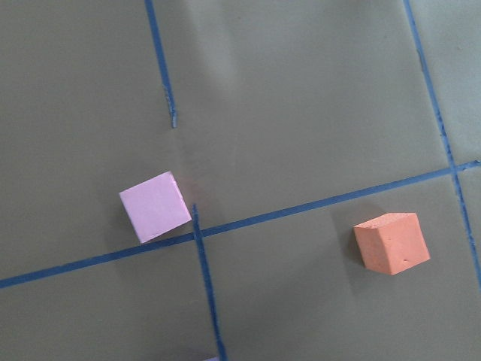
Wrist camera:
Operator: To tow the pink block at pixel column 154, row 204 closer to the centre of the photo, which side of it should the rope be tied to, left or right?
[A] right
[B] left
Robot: A
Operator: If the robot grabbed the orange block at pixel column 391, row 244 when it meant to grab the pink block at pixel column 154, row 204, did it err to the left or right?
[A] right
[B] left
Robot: A
